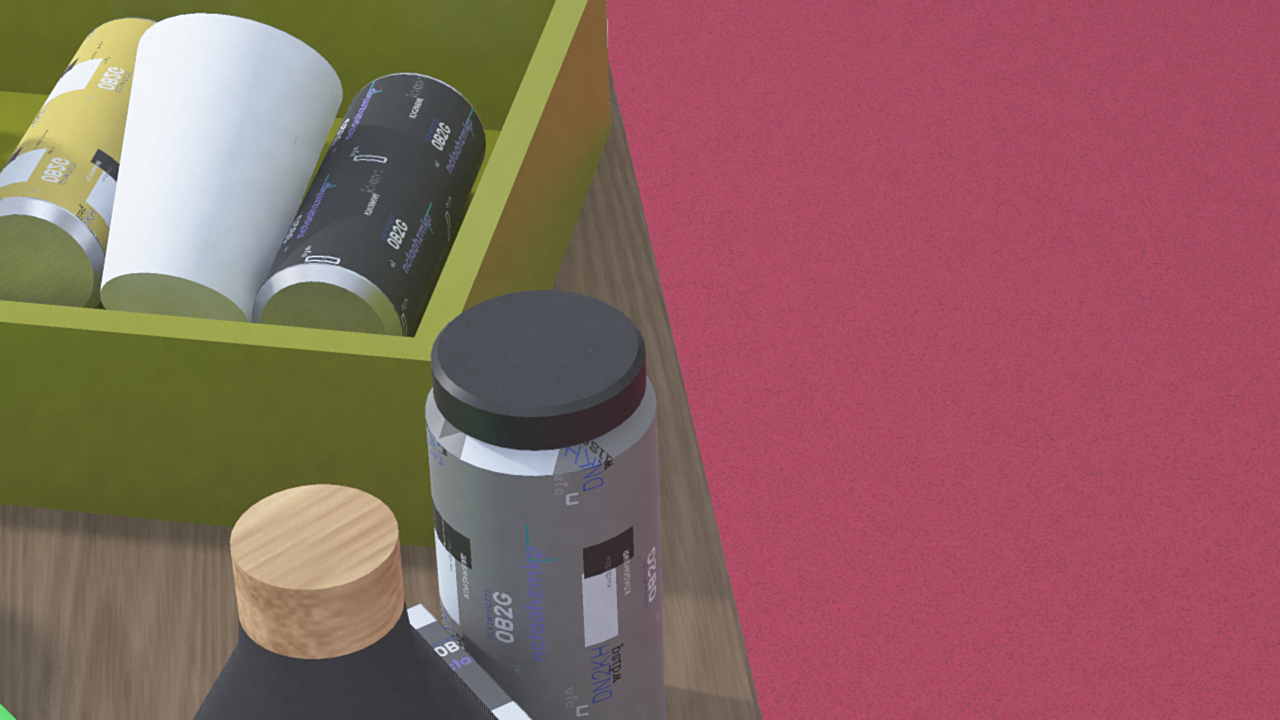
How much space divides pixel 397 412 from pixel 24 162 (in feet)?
0.68

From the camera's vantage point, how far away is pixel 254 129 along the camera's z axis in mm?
1149

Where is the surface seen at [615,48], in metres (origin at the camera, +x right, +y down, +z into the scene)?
(-0.020, -0.254, 2.746)

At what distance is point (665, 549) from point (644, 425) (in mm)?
162

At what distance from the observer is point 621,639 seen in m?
0.96

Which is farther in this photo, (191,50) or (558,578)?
(191,50)

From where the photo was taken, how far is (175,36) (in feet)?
3.81

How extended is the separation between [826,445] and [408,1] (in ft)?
3.53

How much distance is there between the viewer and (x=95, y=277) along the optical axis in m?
1.18

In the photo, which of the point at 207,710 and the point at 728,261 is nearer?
the point at 207,710

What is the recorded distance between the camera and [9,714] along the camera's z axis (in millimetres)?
996

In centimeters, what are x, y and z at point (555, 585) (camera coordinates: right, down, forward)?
(-2.4, 6.3, 94.1)

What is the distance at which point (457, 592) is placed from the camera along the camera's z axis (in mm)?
958

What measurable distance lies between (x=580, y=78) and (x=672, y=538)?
0.21 m

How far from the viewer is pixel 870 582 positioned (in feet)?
7.17

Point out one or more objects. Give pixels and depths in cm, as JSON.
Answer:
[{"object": "cup", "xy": [213, 164], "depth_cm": 114.0}, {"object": "can", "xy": [377, 211], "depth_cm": 115.8}]

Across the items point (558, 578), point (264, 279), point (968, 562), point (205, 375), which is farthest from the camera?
point (968, 562)

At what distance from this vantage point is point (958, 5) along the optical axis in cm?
278.8
